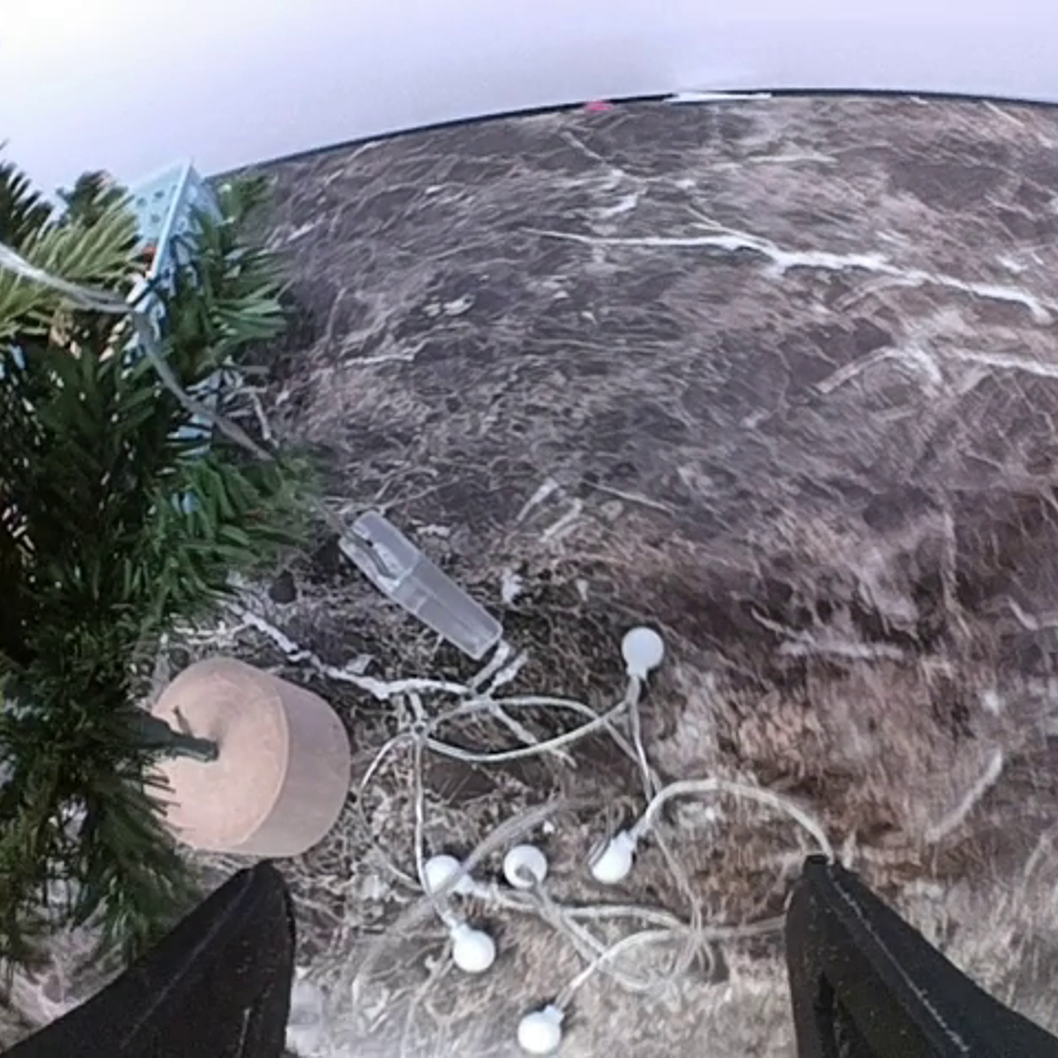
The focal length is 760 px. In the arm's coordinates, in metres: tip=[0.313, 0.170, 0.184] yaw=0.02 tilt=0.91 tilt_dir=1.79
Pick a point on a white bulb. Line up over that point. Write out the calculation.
White bulb: at (541, 1030)
Spot straight below the gripper: (666, 880)
Gap right in the image ≈ -0.046 m
Gap up in the image ≈ -0.058 m
Image right, in the arm's axes = (cos(yaw), sin(yaw)) = (cos(0.02), sin(0.02)) = (1.000, 0.020)
Image up, in the arm's axes = (-sin(yaw), cos(yaw)) = (-0.020, 1.000)
Move = gap right × image right + gap up × image up = -0.046 × (1.000, 0.020) + (-0.058) × (-0.020, 1.000) = (-0.045, -0.059) m
Goal = tip + move = (0.313, 0.170) + (-0.045, -0.059) = (0.268, 0.111) m
Length of the move = √((-0.045)² + (-0.059)²) = 0.074 m
Lined up already (within 0.02 m)? 0.074 ≥ 0.02, so no
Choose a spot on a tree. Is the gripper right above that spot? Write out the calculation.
Tree: at (45, 516)
Spot straight below the gripper: (666, 880)
Gap right in the image ≈ -0.112 m
Gap up in the image ≈ 0.071 m
Image right, in the arm's axes = (cos(yaw), sin(yaw)) = (cos(0.02), sin(0.02)) = (1.000, 0.020)
Image up, in the arm's axes = (-sin(yaw), cos(yaw)) = (-0.020, 1.000)
Move = gap right × image right + gap up × image up = -0.112 × (1.000, 0.020) + 0.071 × (-0.020, 1.000) = (-0.113, 0.069) m
Goal = tip + move = (0.313, 0.170) + (-0.113, 0.069) = (0.200, 0.239) m
Length of the move = √((-0.113)² + 0.069²) = 0.132 m
Lined up (within 0.02 m)? 0.132 ≥ 0.02, so no
